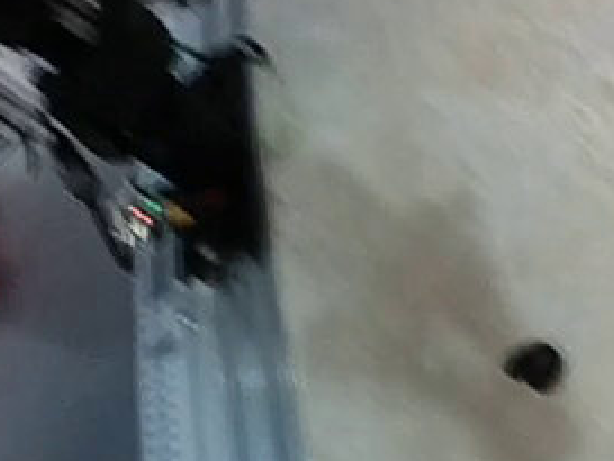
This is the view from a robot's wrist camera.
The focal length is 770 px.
- From where this photo was taken, how far away is the surface at [25, 394]?
- 60.9 centimeters
- How far from the camera would you say the surface at [444, 138] is?
- 43.8 centimeters
- Camera-to-surface at [167, 48] range?
- 47.2 centimeters
- Which of the surface at [428, 356] or the surface at [307, 165] is the shorter distance from the camera?
- the surface at [428, 356]
- Range to the surface at [307, 183]?
- 49.4 centimeters
- Report the depth value at the surface at [174, 273].
- 54.5 centimeters
